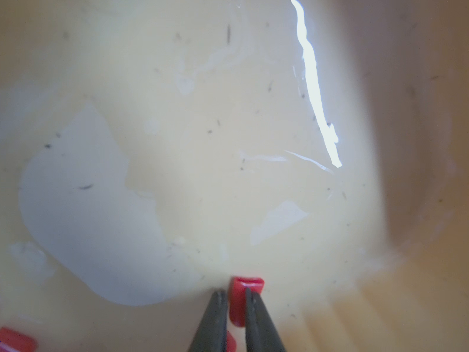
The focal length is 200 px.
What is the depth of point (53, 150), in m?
0.06
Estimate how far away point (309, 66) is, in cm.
6.2
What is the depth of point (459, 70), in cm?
6.2
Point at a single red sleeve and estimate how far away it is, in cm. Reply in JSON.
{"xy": [247, 283], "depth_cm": 8.4}
